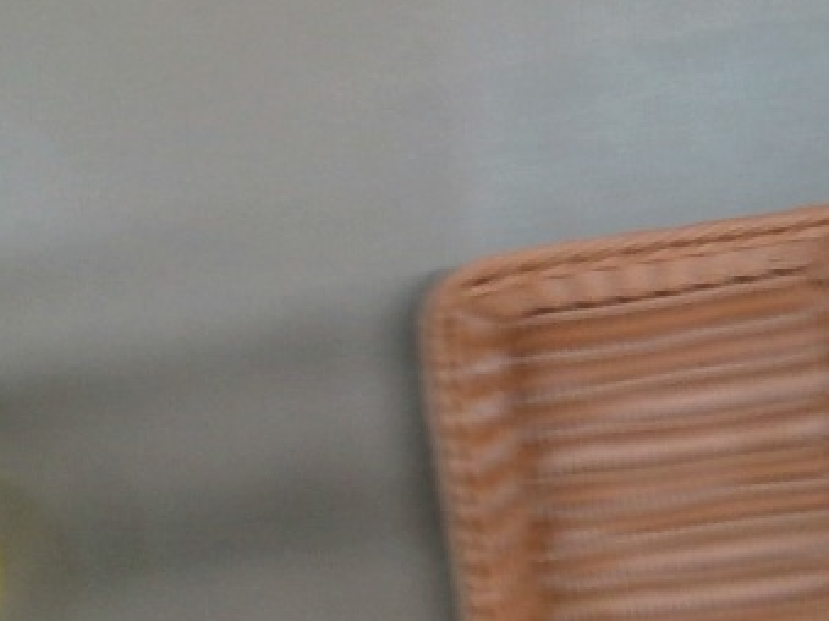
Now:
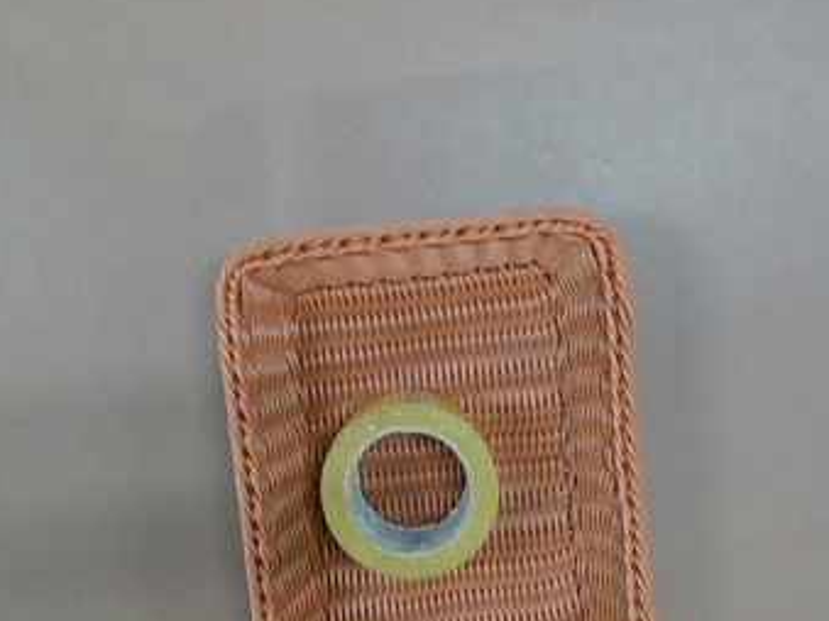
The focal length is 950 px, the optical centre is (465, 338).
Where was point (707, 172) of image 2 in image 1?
out of view
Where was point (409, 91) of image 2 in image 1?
[638, 59]
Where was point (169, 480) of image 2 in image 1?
[356, 552]
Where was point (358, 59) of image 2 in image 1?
[572, 22]
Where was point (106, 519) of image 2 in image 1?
[281, 602]
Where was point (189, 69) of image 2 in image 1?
[361, 46]
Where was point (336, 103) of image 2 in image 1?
[546, 79]
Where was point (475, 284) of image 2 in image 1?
[732, 297]
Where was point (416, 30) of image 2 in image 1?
out of view
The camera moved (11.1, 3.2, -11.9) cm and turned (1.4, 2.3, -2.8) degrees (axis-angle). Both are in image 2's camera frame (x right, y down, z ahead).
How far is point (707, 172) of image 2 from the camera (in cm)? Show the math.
Match in image 1: out of view, so can't triangulate
Depth ≈ 61.2 cm
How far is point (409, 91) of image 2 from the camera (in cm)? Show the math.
Match in image 1: (638, 59)
Lens distortion: small
With the camera's turn undone = (638, 59) rotated by (-1.4, -2.3, 2.8) degrees = (610, 94)
Disparity in x = 610 − 409 = 201 px
Pixels from centre = 610 − 465 = 145 px
Depth = (focal length × move right − pixels from centre × move ahead) / disparity = (950 × 11.1 − 145 × (-11.9)) / 201 = (10545 − (-1725.5)) / 201 = 12270.5 / 201 = 61.0 cm
